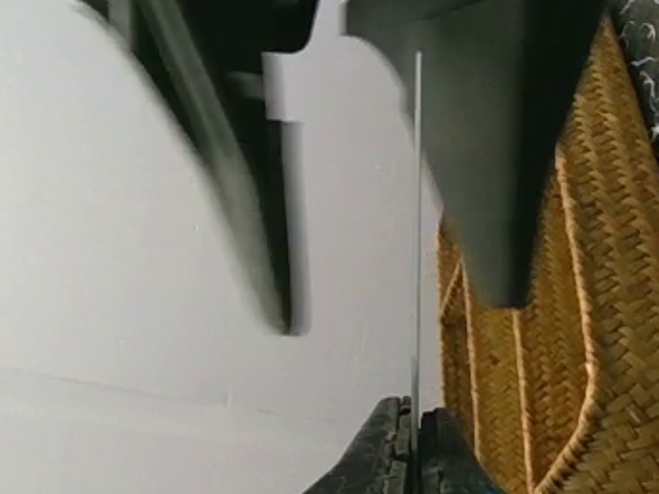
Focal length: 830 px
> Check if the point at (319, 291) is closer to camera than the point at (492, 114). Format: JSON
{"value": false}
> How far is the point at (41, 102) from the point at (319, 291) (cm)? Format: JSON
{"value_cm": 29}
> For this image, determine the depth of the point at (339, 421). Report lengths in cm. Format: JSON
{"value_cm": 81}
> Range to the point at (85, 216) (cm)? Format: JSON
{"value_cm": 77}
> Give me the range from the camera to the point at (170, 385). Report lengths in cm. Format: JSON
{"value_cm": 81}
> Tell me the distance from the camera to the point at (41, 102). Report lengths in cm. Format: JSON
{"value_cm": 76}
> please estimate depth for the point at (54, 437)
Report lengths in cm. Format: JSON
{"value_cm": 81}
